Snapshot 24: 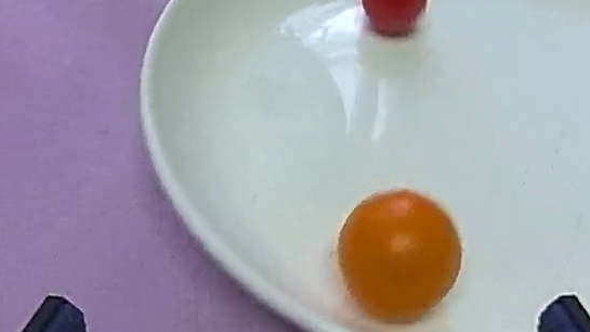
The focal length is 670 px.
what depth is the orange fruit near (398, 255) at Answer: 18.6 cm.
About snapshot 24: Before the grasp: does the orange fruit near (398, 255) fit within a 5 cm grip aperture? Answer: Yes.
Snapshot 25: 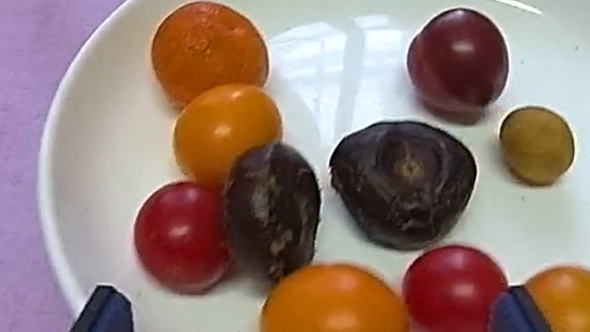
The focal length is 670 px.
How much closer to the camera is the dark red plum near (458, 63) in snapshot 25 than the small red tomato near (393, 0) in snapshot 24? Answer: 4.7 cm.
